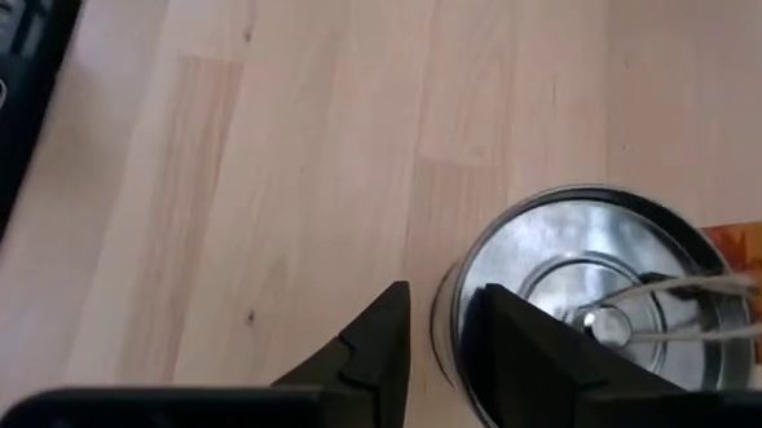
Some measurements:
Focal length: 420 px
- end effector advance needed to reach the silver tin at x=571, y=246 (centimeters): 1.0
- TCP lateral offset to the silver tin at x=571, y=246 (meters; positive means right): 0.033
